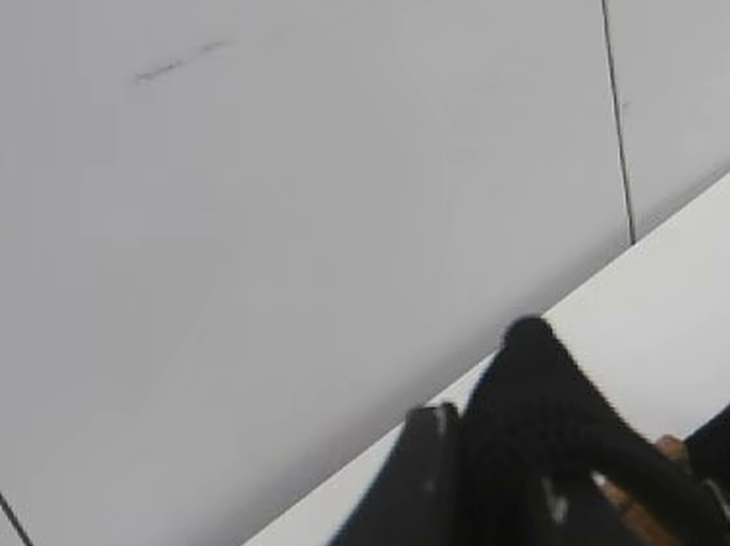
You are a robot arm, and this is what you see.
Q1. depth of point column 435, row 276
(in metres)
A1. 0.488 m

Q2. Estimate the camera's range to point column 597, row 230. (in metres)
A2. 0.560 m

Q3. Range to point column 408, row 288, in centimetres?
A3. 47.9 cm

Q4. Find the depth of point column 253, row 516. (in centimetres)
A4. 46.7 cm

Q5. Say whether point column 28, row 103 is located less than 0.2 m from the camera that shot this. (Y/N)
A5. N

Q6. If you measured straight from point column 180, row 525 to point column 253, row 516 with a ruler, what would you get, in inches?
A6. 1.5 in

